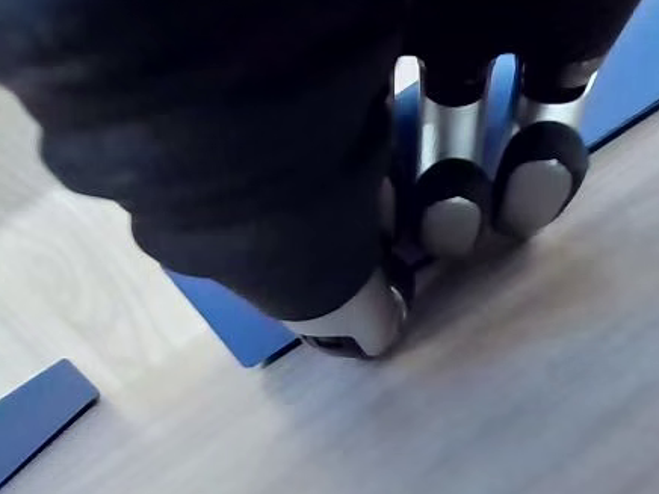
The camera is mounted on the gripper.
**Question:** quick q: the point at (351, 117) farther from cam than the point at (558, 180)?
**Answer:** no

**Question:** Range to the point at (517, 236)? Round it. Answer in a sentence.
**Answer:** The point at (517, 236) is at a depth of 12 cm.

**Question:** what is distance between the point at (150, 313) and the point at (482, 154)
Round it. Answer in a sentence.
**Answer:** Taking depth into account, the point at (150, 313) and the point at (482, 154) are 31 cm apart.

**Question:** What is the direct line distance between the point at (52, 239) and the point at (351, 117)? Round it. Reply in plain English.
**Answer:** Straight-line distance, the point at (52, 239) to the point at (351, 117): 36 cm.

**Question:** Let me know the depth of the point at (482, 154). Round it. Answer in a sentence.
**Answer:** Seen from the camera, the point at (482, 154) lies at a depth of 13 cm.

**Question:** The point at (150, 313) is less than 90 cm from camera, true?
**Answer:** yes

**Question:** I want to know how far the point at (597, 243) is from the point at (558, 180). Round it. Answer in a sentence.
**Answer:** The point at (597, 243) and the point at (558, 180) sit about 2 cm from each other.

